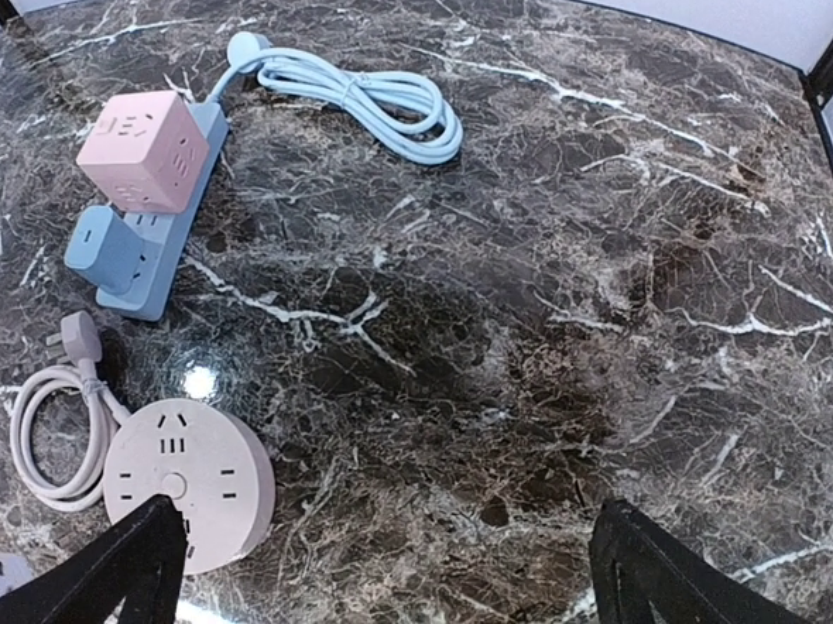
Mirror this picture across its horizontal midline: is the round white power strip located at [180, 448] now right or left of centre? Left.
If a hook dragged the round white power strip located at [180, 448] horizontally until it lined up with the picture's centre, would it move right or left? Right.
